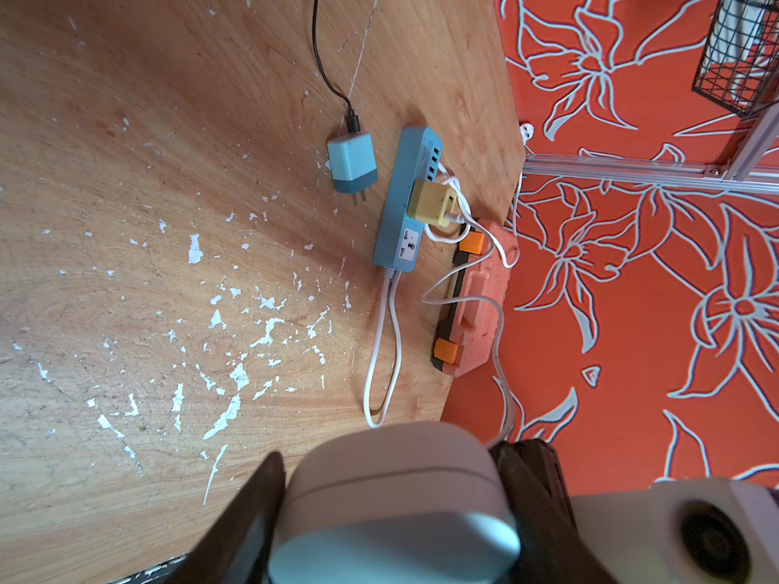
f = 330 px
distance from fingertips to the power strip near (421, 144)? I need it in mm.
=> 343 millimeters.
